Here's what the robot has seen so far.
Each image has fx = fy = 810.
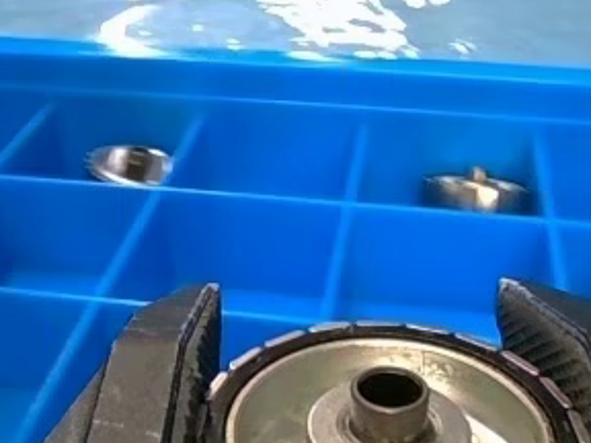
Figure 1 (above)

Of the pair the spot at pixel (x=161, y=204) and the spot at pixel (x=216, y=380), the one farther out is the spot at pixel (x=161, y=204).
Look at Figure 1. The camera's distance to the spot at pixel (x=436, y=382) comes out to 80 millimetres.
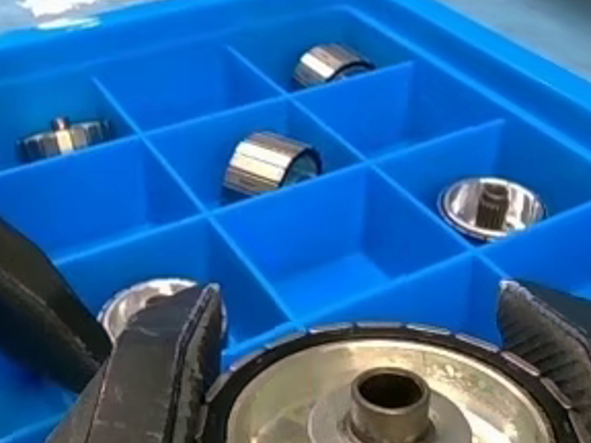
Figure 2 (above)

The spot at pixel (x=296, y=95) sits 278 millimetres from the camera.
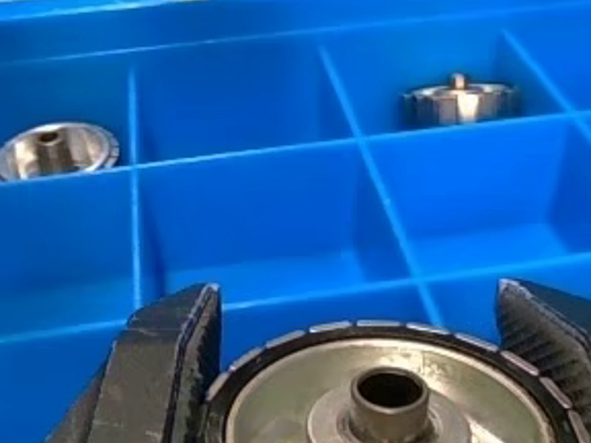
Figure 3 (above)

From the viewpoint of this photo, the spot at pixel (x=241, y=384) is 79 millimetres away.
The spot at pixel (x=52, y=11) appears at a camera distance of 210 millimetres.
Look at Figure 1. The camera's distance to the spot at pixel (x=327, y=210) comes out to 215 millimetres.
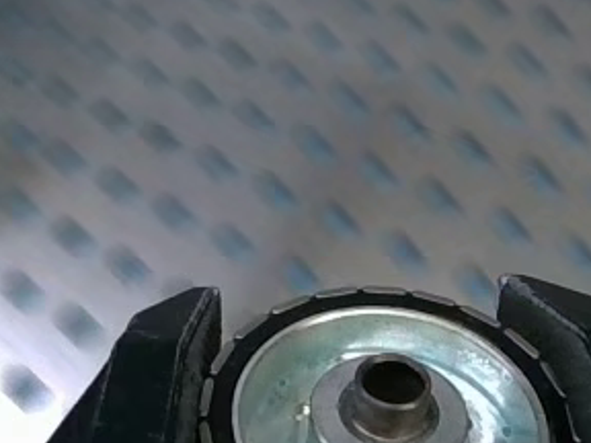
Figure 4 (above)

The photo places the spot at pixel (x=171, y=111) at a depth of 184 millimetres.
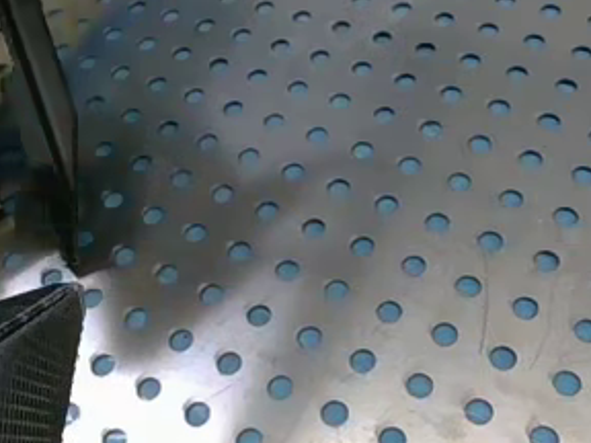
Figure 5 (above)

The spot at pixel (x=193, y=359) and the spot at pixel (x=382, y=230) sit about 62 millimetres from each other.
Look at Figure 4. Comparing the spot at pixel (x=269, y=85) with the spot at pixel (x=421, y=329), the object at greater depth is the spot at pixel (x=269, y=85).
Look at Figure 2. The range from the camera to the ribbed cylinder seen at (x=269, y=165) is 247 millimetres.
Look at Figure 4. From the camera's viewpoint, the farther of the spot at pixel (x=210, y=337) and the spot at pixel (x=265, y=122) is the spot at pixel (x=265, y=122).
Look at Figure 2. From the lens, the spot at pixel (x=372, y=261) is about 255 millimetres away.
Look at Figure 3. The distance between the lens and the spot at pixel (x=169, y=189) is 188 millimetres.
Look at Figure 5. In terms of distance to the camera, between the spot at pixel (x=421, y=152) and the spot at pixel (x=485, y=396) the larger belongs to the spot at pixel (x=421, y=152).
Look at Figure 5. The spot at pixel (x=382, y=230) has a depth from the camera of 222 millimetres.
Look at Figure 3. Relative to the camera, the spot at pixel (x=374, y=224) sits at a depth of 183 millimetres.
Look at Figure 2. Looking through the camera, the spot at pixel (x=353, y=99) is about 290 millimetres away.
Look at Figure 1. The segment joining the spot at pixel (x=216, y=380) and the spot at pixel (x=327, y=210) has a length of 138 millimetres.
